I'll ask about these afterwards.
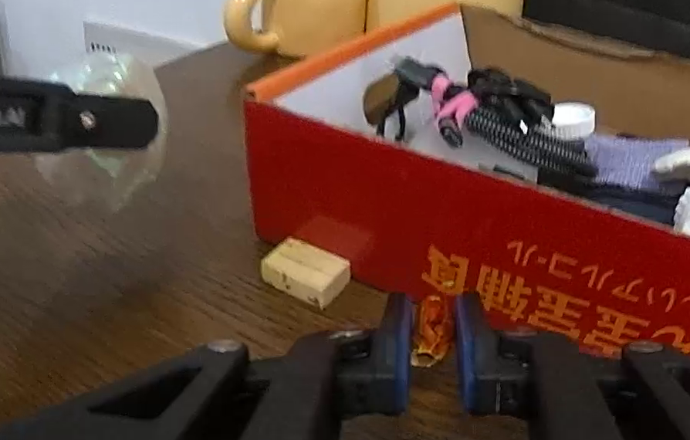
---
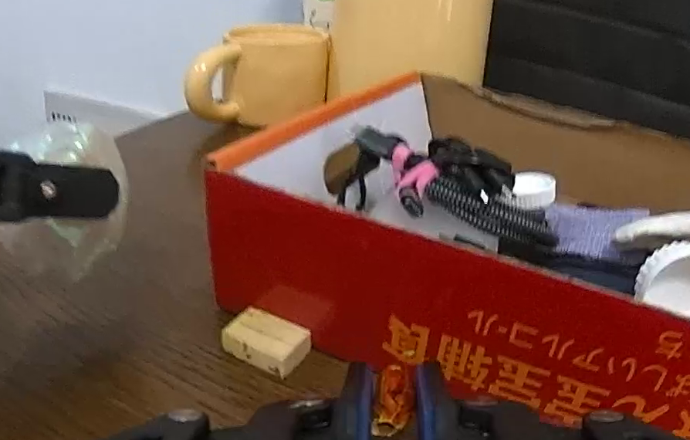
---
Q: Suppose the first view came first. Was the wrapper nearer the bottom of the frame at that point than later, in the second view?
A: no
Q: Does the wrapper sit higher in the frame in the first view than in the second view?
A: yes
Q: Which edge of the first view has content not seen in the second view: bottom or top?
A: bottom
